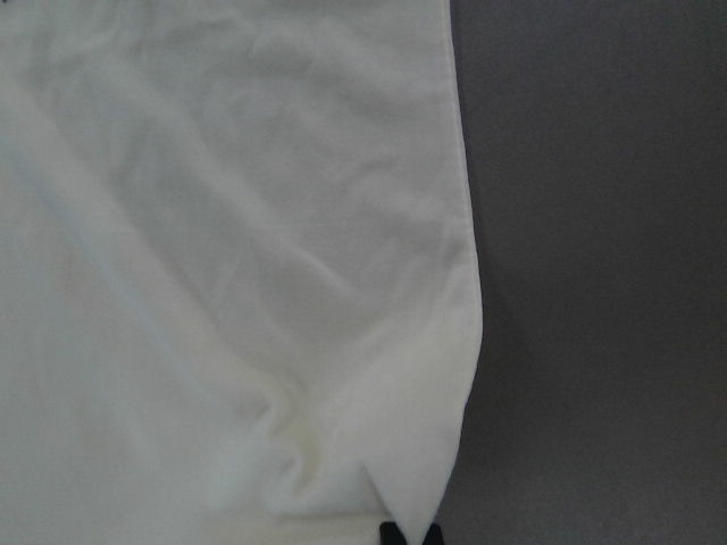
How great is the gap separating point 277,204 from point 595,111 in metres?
0.113

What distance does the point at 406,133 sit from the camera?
0.181m

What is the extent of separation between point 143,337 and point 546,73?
171mm

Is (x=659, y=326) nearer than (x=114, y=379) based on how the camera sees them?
Yes

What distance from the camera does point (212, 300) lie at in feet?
0.632

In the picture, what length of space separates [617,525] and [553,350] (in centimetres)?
6.7

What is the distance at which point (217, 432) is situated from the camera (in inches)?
7.64

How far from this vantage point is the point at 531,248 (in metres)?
0.181

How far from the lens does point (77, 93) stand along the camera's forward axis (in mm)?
190

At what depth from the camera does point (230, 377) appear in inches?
7.52

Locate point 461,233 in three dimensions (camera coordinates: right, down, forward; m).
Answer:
(0.034, -0.013, 0.182)

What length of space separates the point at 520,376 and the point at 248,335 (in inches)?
3.89

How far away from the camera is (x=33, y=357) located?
201 mm

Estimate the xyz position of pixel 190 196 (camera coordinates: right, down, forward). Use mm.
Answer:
(-63, -27, 191)

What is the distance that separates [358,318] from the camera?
7.39 inches

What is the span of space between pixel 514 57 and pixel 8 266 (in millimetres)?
198

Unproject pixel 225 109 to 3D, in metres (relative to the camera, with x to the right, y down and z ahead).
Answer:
(-0.049, -0.057, 0.186)

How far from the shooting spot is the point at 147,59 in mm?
187

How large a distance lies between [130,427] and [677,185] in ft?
0.703

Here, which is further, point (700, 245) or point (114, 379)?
point (114, 379)
